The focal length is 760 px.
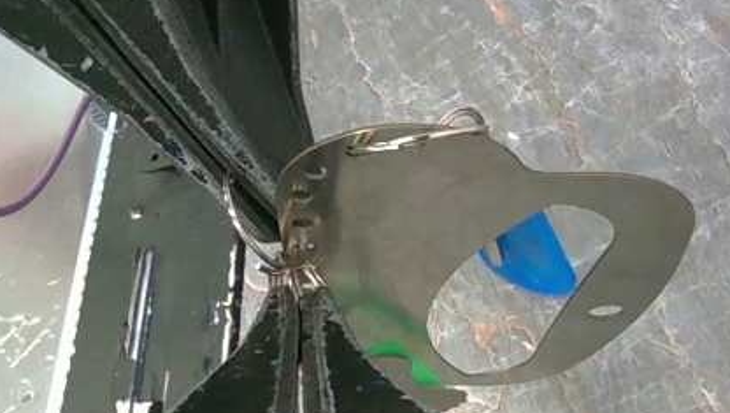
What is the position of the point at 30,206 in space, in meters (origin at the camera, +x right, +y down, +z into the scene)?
(-0.250, 0.000, 0.549)

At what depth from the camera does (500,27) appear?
0.436m

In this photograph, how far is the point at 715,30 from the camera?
0.377 m

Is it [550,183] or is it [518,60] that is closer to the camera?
[550,183]

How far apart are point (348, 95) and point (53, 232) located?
23.3 cm

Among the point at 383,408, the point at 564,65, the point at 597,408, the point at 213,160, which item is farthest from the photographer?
the point at 564,65

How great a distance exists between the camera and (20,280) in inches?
20.07

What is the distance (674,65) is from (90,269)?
36.1 cm

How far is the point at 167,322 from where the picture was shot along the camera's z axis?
1.428 feet

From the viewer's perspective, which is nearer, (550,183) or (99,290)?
(550,183)

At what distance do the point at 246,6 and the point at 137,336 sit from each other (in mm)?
326

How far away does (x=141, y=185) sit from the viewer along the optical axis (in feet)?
1.636

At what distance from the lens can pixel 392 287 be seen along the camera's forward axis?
0.529 feet

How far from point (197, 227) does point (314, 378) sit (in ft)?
1.227

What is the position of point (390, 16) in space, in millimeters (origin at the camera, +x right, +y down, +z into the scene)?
(15, -119, 481)

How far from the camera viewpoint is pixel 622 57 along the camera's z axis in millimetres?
392

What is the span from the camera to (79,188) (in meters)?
0.530

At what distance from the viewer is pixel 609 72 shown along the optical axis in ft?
1.285

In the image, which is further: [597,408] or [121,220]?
[121,220]

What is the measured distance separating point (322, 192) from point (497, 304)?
22.8 cm

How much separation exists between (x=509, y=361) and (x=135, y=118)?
24.7 cm

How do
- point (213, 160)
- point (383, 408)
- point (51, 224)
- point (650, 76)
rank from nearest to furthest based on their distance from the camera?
1. point (383, 408)
2. point (213, 160)
3. point (650, 76)
4. point (51, 224)

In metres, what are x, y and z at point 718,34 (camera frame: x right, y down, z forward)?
(0.168, -0.082, 0.376)
